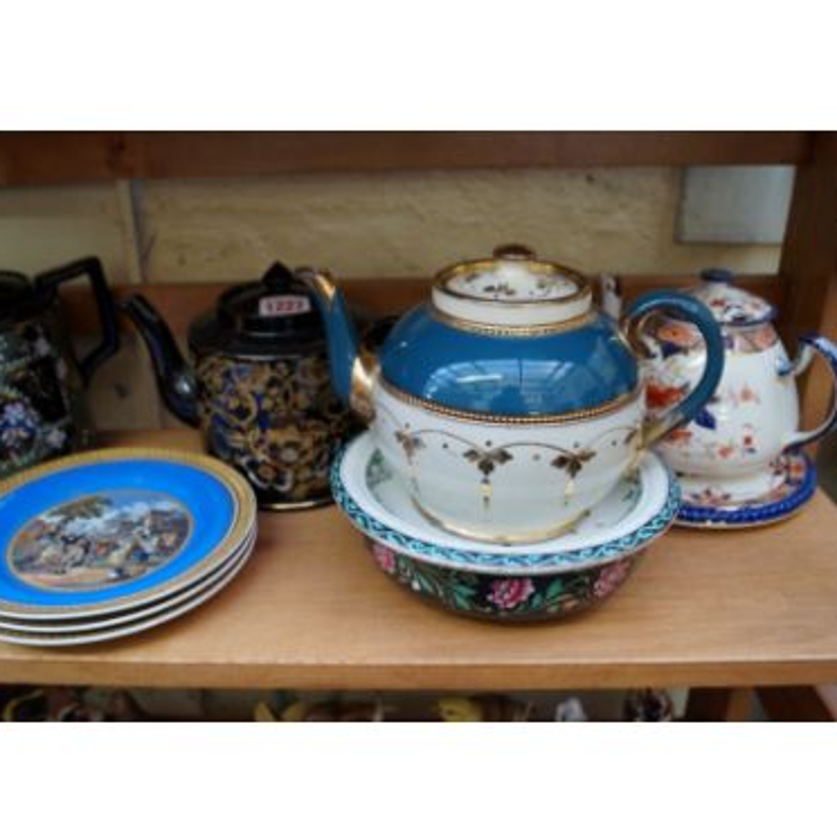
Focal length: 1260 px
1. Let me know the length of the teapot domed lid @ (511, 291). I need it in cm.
~10.2 cm
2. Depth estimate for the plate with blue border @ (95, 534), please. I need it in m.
~0.903 m
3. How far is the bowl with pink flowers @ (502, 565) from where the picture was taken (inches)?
~30.6 in
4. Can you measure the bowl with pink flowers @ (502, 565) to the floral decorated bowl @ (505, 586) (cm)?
~2.4 cm
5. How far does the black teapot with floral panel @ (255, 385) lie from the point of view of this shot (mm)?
~902 mm
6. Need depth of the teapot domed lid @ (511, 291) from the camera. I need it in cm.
~80.9 cm
